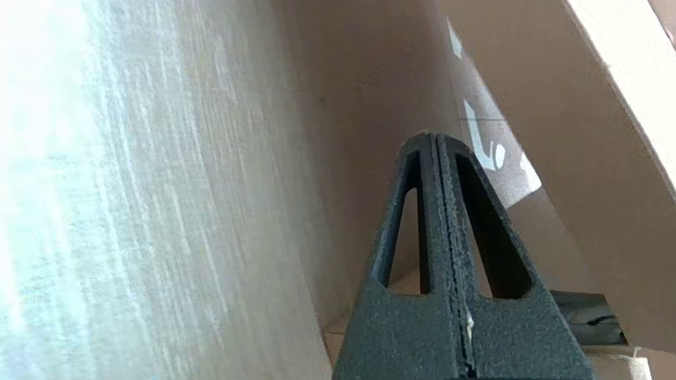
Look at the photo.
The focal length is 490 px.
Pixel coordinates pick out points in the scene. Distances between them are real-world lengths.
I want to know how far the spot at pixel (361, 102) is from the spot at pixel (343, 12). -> 4.9 centimetres
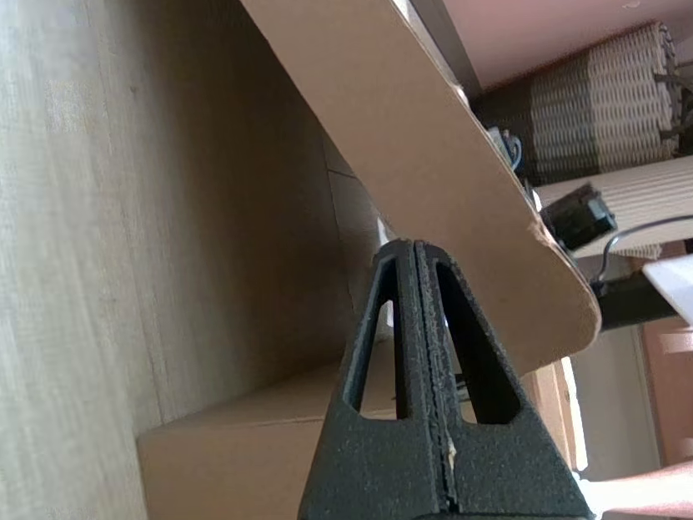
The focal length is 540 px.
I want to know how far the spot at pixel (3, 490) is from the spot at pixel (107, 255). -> 8.4 centimetres
